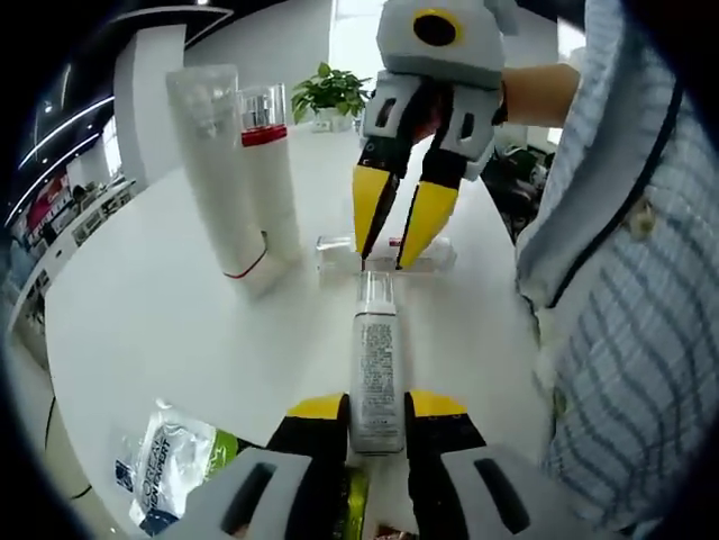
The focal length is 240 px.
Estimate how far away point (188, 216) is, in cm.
31.5
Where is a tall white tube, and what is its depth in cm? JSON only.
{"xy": [219, 169], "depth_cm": 11.0}
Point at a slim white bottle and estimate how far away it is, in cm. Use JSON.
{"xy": [376, 371], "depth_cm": 11.7}
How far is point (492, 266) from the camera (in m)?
0.23
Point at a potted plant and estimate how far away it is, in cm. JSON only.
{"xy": [329, 92], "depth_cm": 85.2}
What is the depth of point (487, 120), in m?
0.10
